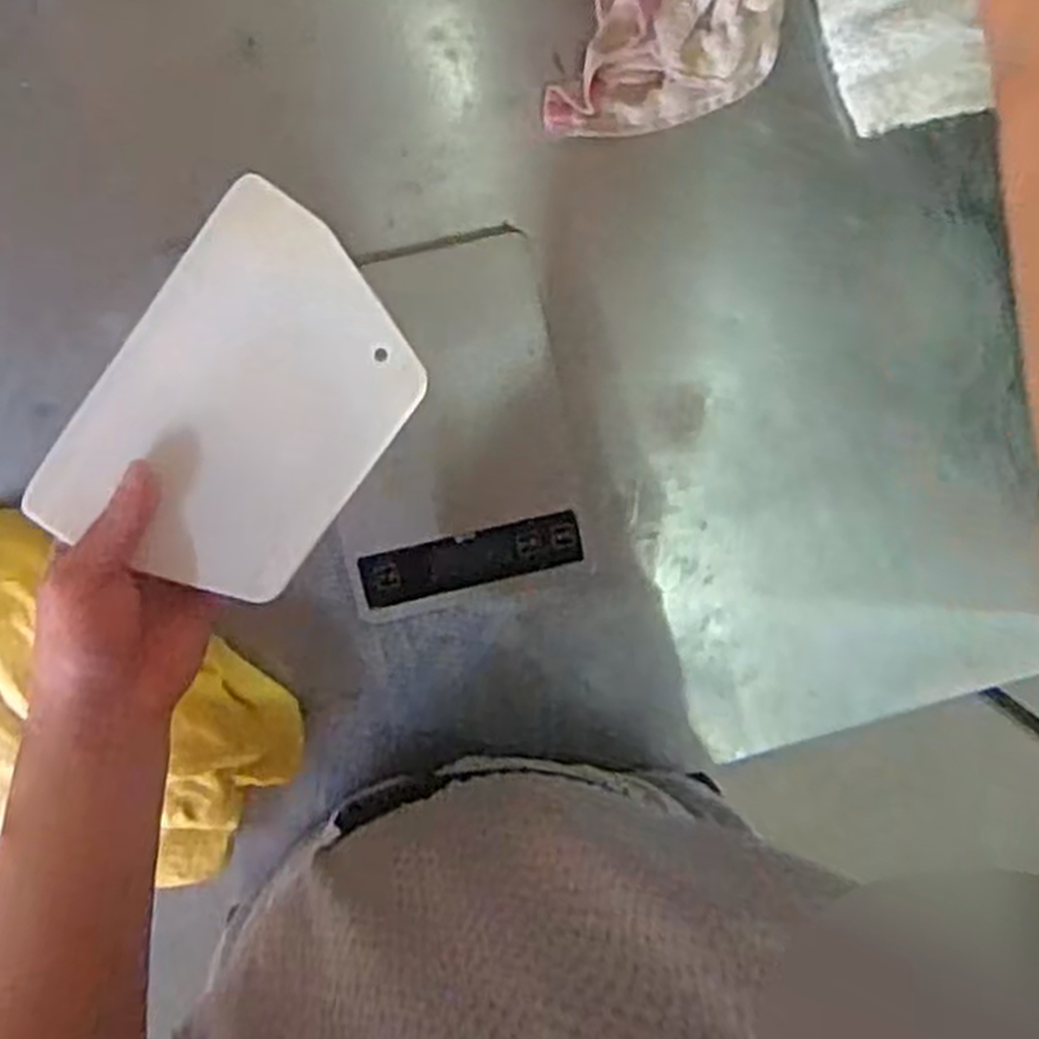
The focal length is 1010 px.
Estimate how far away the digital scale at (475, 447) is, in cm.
65.1
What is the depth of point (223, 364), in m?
0.47
